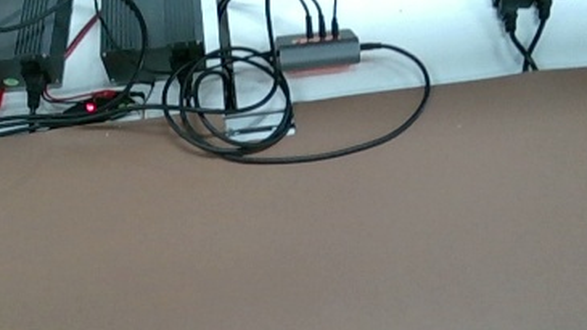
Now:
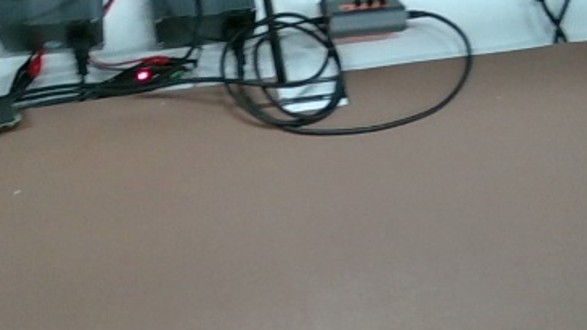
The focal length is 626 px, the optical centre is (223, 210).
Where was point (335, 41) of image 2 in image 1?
[287, 73]
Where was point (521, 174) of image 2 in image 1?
[481, 203]
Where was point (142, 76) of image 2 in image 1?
[90, 108]
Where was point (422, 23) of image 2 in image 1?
[380, 56]
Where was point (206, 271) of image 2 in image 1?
[129, 297]
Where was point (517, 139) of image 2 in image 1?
[477, 167]
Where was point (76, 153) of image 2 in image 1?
[18, 181]
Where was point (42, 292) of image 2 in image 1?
out of view
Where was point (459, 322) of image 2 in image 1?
out of view
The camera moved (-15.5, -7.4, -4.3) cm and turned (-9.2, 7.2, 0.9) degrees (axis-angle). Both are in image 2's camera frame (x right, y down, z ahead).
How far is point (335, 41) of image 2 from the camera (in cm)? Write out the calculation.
In image 1: (287, 73)
Lens distortion: small
Corrected for the turn = (287, 73) rotated by (9.2, -7.2, -0.9) degrees = (206, -37)
Disparity in x = 206 - 335 = -129 px
Pixels from centre = 206 - 223 = -17 px
Depth = (focal length * move right - pixels from centre * move ahead) / disparity = (626 * (-15.5) - (-17) * (-4.3)) / (-129) = (-9703 - 73.1) / (-129) = -9776.1 / (-129) = 75.8 cm
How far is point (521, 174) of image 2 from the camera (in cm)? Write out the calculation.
In image 1: (481, 203)
Lens distortion: small
Corrected for the turn = (481, 203) rotated by (9.2, -7.2, -0.9) degrees = (395, 100)
Disparity in x = 395 - 521 = -126 px
Pixels from centre = 395 - 223 = 172 px
Depth = (focal length * move right - pixels from centre * move ahead) / disparity = (626 * (-15.5) - 172 * (-4.3)) / (-126) = (-9703 - (-739.6)) / (-126) = -8963.4 / (-126) = 71.1 cm
